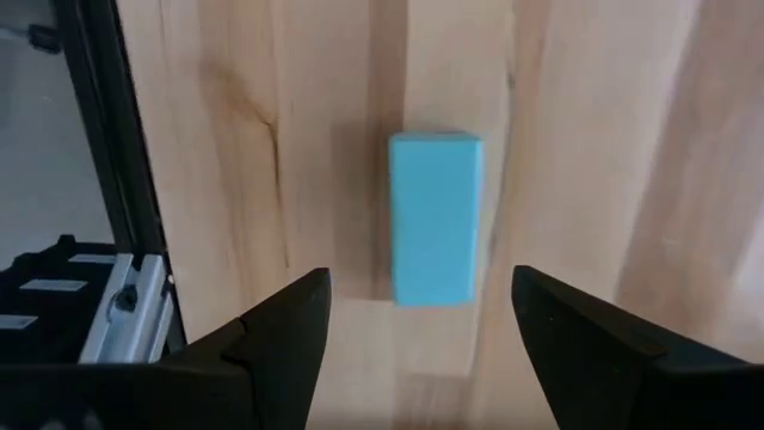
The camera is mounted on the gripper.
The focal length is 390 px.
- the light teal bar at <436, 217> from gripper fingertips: 3.1 cm
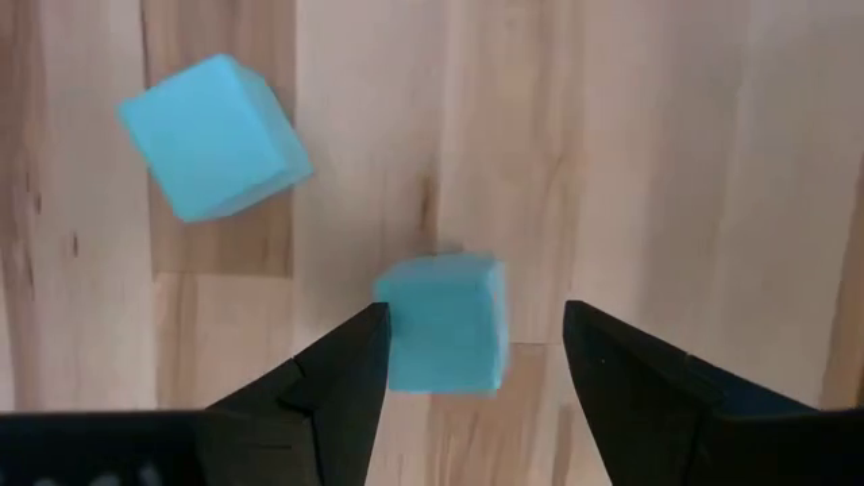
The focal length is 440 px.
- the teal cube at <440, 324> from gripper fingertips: 1.1 cm
